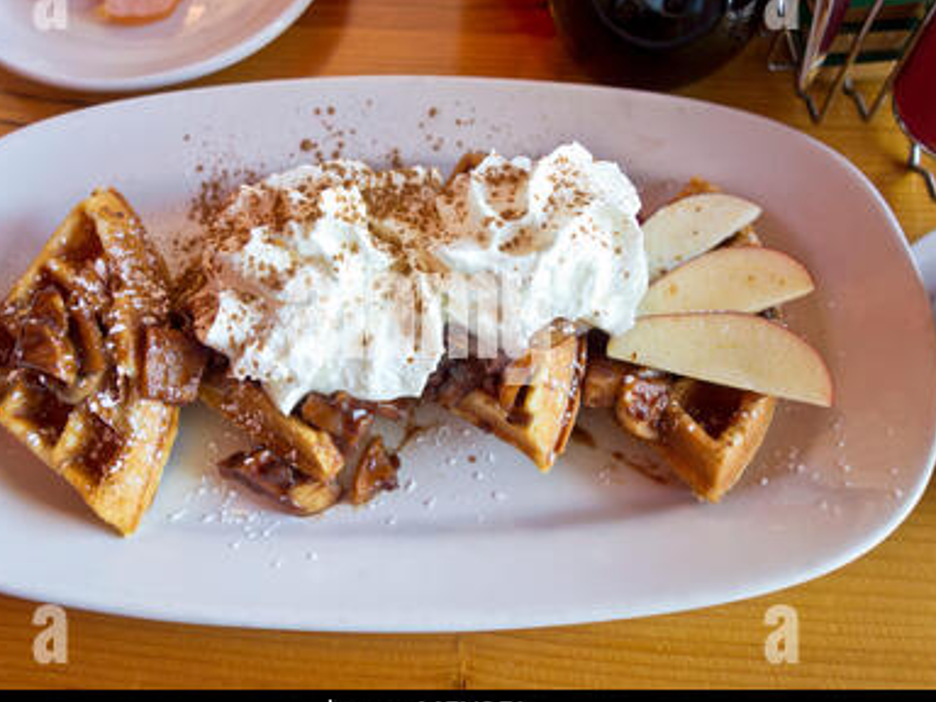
Planning a pinch grasp: is the apple slice at (730, 354) narrower than the 40 mm finger gap?
[a] No [b] Yes
Answer: b
What's the end-to-end length of the apple slice at (730, 354)?
[a] 223 mm [b] 69 mm [c] 124 mm [d] 402 mm
Answer: b
Could you tell me how far apart the apple slice at (730, 354) and the belgian waffle at (88, 359) really are?
[a] 418 mm [b] 95 mm [c] 45 mm [d] 199 mm
Answer: d
